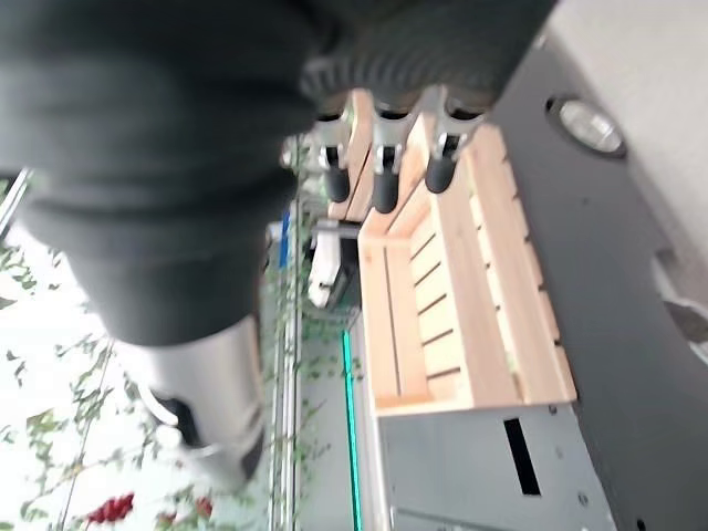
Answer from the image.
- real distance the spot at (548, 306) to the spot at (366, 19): 47 cm
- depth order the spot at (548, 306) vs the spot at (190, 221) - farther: the spot at (548, 306)
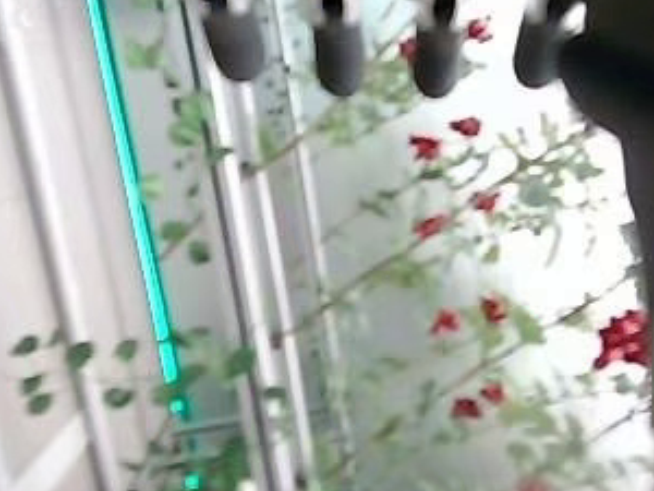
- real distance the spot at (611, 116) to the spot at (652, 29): 1 cm
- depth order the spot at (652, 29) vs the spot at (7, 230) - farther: the spot at (7, 230)
